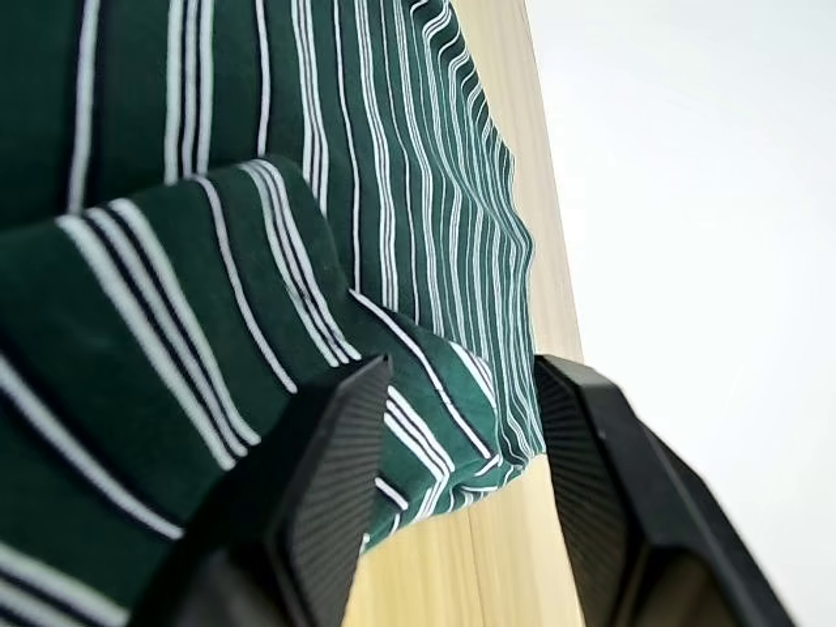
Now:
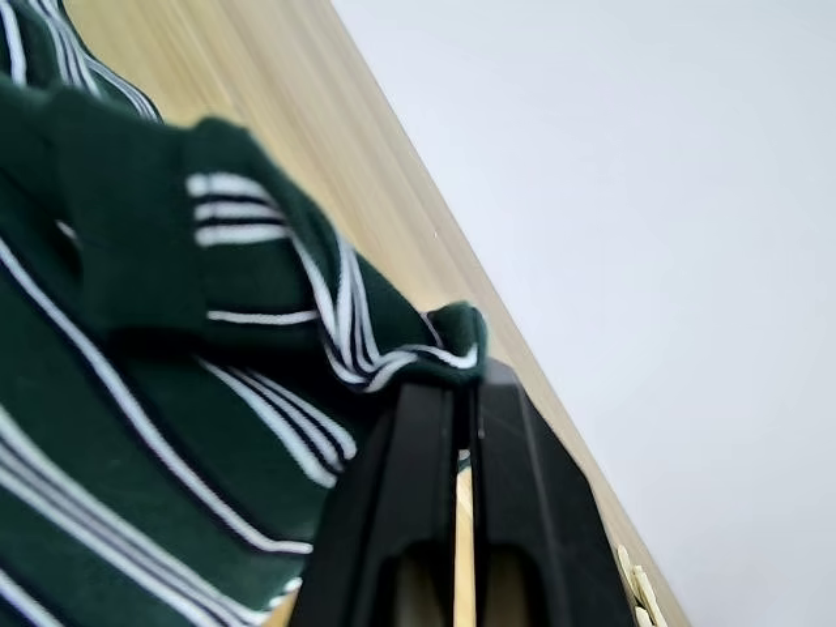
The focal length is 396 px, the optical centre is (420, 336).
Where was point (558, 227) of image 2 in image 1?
[676, 327]
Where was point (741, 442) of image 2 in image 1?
[771, 567]
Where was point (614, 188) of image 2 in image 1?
[736, 314]
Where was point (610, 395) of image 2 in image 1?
hidden
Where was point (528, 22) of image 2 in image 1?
[711, 167]
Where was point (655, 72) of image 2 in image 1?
[802, 239]
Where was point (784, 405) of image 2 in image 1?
[819, 548]
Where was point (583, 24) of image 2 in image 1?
[756, 183]
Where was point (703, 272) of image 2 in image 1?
[789, 409]
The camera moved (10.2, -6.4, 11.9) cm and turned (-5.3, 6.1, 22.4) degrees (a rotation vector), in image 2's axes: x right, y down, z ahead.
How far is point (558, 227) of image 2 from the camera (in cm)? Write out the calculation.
Match in image 1: (676, 327)
Lens distortion: small
With the camera's turn undone = (676, 327) rotated by (5.3, -6.1, -22.4) degrees = (596, 207)
Parallax in x = 596 − 558 = 38 px
Pixels from centre = 596 − 420 = 176 px
Depth = (focal length × move right − pixels from centre × move ahead) / parallax = (396 × 10.2 − 176 × 11.9) / 38 = (4039.2 − 2094.4) / 38 = 1944.8 / 38 = 51.2 cm
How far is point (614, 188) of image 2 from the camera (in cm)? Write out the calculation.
Match in image 1: (736, 314)
Lens distortion: small
With the camera's turn undone = (736, 314) rotated by (5.3, -6.1, -22.4) degrees = (643, 175)
Parallax in x = 643 − 614 = 29 px
Pixels from centre = 643 − 420 = 223 px
Depth = (focal length × move right − pixels from centre × move ahead) / parallax = (396 × 10.2 − 223 × 11.9) / 29 = (4039.2 − 2653.7) / 29 = 1385.5 / 29 = 47.8 cm
